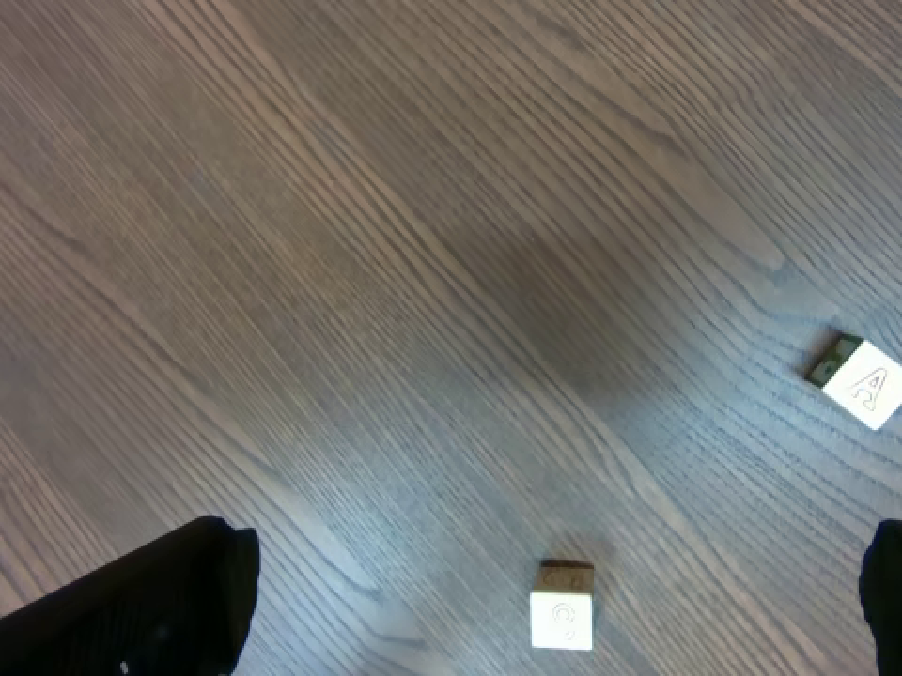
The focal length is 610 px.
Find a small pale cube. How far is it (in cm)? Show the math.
Pixel: (560, 598)
Endpoints: (530, 606), (590, 608)
Span in the image = sqrt((590 - 530)^2 + (608 - 606)^2) = 60 px
True span: about 3.0 cm
Distance = focal length * true span / span in the image = 610 * 3.0 / 60 = 30.5 cm
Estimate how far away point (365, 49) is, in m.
0.33
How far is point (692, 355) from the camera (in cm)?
31.3
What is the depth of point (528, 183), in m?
0.32
